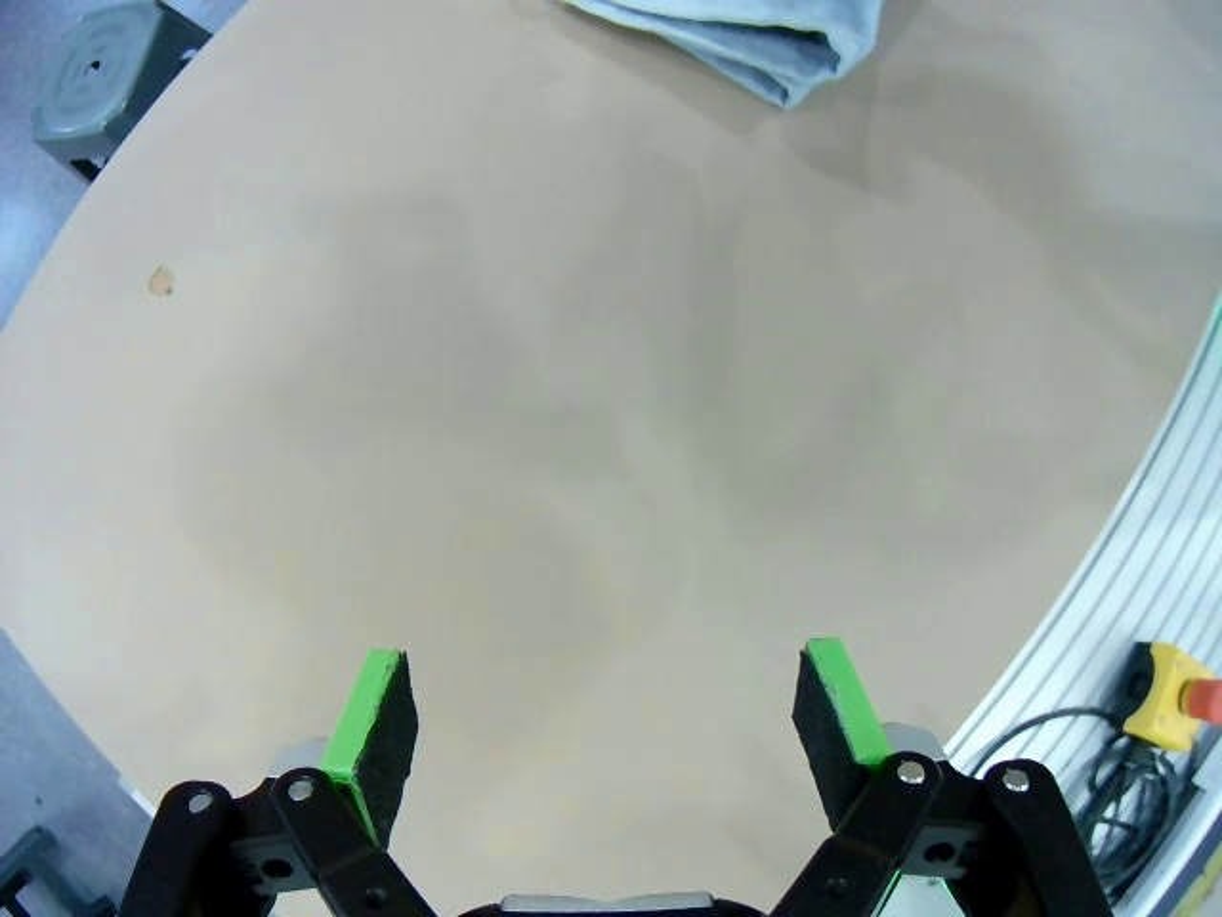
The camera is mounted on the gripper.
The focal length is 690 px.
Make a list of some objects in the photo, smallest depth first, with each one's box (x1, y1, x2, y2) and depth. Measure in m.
blue folded cloth: [567, 0, 882, 107]; 0.319 m
gray plastic stool: [31, 2, 210, 180]; 0.755 m

